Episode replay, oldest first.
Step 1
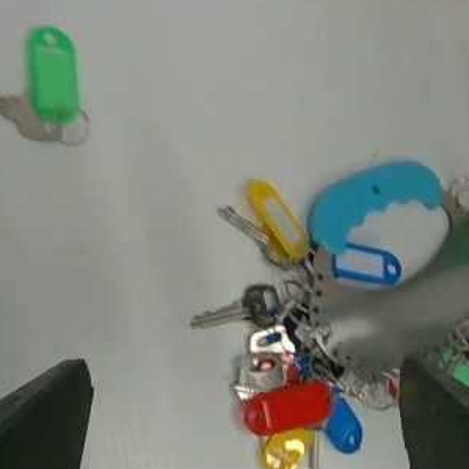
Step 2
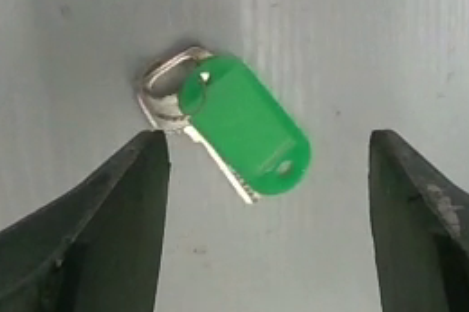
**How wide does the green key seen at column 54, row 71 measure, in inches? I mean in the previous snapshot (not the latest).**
0.9 inches

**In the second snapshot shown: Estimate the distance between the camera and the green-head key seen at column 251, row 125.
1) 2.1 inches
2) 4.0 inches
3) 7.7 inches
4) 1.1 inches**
3) 7.7 inches

